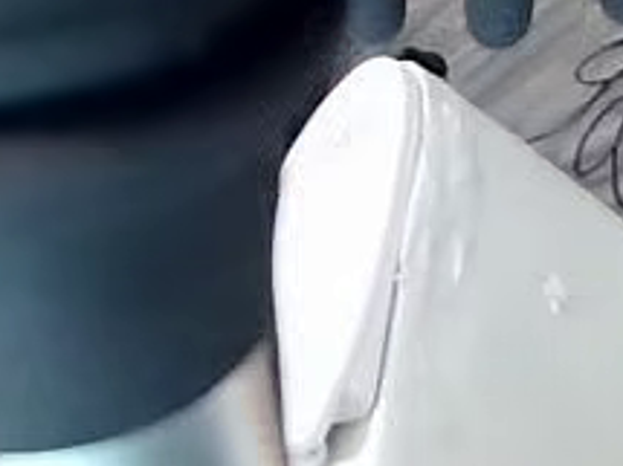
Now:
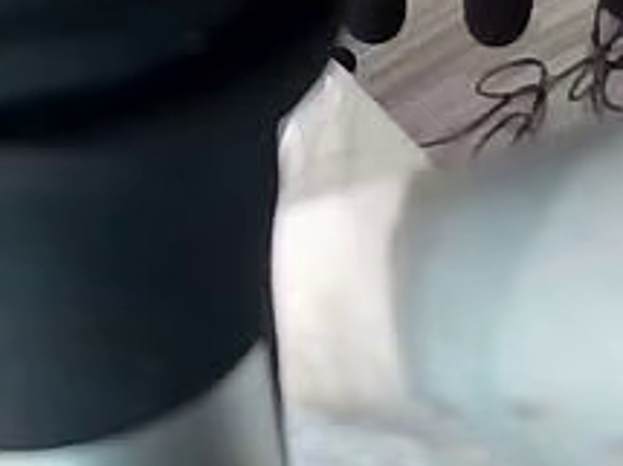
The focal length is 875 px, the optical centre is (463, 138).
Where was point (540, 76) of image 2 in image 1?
out of view
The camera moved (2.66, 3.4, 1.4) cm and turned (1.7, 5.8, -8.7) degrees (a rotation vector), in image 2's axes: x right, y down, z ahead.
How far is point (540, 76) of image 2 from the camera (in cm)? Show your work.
In image 1: out of view, so can't triangulate
Depth by eye ≈ 113.6 cm
